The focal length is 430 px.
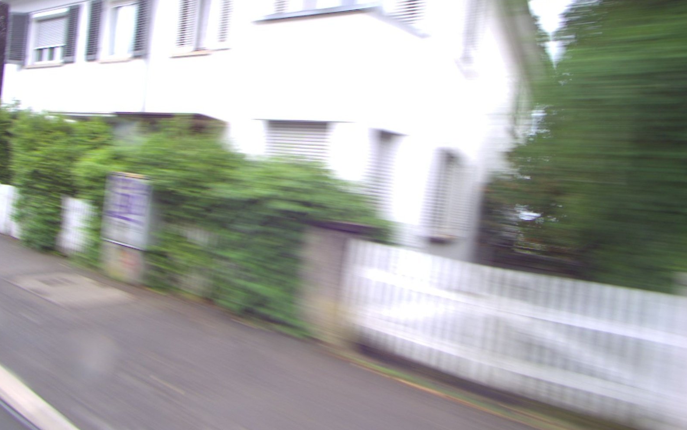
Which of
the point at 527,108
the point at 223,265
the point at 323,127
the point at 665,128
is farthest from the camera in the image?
the point at 323,127

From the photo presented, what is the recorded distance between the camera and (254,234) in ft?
16.3

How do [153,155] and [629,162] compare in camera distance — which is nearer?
[629,162]

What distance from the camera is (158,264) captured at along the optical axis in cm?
582

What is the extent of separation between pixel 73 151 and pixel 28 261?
2.22m

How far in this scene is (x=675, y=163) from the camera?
323 cm

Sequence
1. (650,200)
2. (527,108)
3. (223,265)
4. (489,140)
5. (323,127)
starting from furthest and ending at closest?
(489,140), (323,127), (223,265), (650,200), (527,108)

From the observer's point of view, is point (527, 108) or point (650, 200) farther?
point (650, 200)

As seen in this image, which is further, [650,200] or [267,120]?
[267,120]

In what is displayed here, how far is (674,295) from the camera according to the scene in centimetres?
382

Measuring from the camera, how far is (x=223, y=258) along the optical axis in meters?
5.14

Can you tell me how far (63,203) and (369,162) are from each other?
5.51 m

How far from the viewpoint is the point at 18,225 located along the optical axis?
855 cm

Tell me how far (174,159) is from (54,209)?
3398 millimetres

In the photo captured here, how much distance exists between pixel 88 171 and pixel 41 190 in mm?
2051

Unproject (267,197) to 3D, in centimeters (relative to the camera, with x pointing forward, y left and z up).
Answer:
(487, 87, 19)

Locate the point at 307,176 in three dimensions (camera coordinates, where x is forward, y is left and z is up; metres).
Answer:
(4.96, 0.42, 0.43)

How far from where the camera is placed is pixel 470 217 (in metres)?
9.64

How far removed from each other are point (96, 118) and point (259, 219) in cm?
667

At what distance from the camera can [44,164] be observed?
291 inches

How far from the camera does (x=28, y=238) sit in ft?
26.0

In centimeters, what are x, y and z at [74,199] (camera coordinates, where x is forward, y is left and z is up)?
(737, 469, 26)

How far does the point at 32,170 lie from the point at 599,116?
28.2 ft
